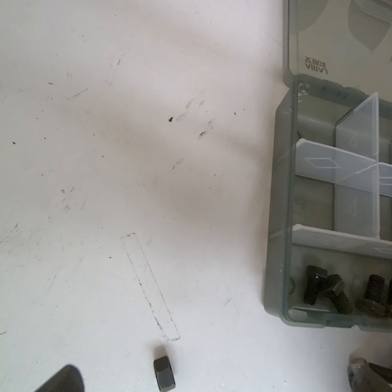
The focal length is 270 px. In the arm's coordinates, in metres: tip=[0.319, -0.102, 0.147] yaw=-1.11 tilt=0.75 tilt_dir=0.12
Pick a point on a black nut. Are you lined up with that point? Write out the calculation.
Black nut: pixel (164, 374)
Where the gripper would land if lowered straight down: (169, 333)
Error right in the image ≈ -0.004 m
Error up in the image ≈ -0.025 m
Image right, in the arm's axes = (cos(yaw), sin(yaw)) = (cos(-1.11), sin(-1.11)) = (0.445, -0.896)
Image up, in the arm's axes = (-sin(yaw), cos(yaw)) = (0.896, 0.445)
Move = error right × image right + error up × image up = -0.004 × (0.445, -0.896) + (-0.025) × (0.896, 0.445) = (-0.024, -0.008) m
Target = tip + move = (0.319, -0.102) + (-0.024, -0.008) = (0.295, -0.110) m
Distance to move = √((-0.024)² + (-0.008)²) = 0.025 m
Lined up (within 0.02 m)? 0.025 ≥ 0.02, so no
